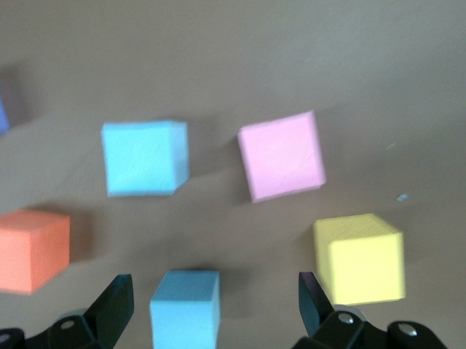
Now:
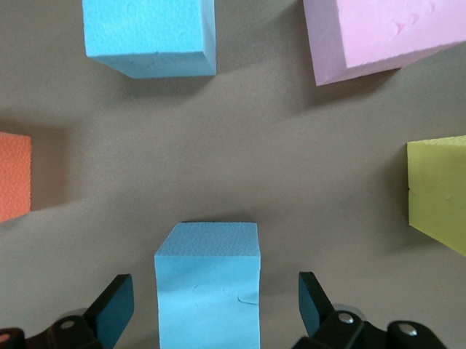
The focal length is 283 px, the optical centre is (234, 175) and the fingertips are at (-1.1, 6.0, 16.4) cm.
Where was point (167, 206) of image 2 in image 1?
[159, 260]
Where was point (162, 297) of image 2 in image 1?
[155, 328]
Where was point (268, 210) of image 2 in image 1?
[225, 262]
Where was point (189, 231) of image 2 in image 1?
[173, 279]
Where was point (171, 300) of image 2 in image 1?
[160, 329]
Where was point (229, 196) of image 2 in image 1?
[200, 254]
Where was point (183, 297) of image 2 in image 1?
[167, 326]
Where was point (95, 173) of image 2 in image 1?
[111, 239]
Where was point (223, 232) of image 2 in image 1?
[195, 280]
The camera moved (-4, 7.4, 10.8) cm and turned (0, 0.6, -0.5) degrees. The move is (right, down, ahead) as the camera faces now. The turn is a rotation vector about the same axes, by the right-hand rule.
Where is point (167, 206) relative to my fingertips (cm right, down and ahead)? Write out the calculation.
Match in image 1: (159, 260)
Lens distortion: small
Without the rotation = (159, 260) rotated by (0, -0.6, 0.5) degrees = (155, 260)
Parallax in y = 260 - 206 = 54 px
Pixels from centre = 260 - 175 = 85 px
Depth = (focal length × move down - pixels from centre × move ahead) / parallax = (283 × 7.4 - 85 × 10.8) / 54 = (2094.2 - 918) / 54 = 1176.2 / 54 = 21.8 cm
Right of the camera = (x - centre x) × depth / focal length = (167 - 234) × 21.8 / 283 = -5.2 cm
Down from the camera = (y - centre y) × depth / focal length = (206 - 175) × 21.8 / 283 = 2.4 cm
Offset = (right, down, depth) - fingertips = (-5.2, 2.4, 21.8) - (-1.1, 6.0, 16.4) = (-4.1, -3.6, 5.4) cm
Between the fingers? no
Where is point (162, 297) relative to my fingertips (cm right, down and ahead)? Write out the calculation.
Match in image 1: (155, 328)
Lens distortion: small, but there's too little parallax to triangulate reliably
Estimated depth ≈ 15.4 cm
Right of the camera = (x - centre x) × depth / focal length = (162 - 234) × 15.4 / 283 = -3.9 cm
Down from the camera = (y - centre y) × depth / focal length = (297 - 175) × 15.4 / 283 = 6.6 cm
Offset = (right, down, depth) - fingertips = (-3.9, 6.6, 15.4) - (-1.1, 6.0, 16.4) = (-2.8, 0.6, -1.0) cm
Between the fingers? maybe
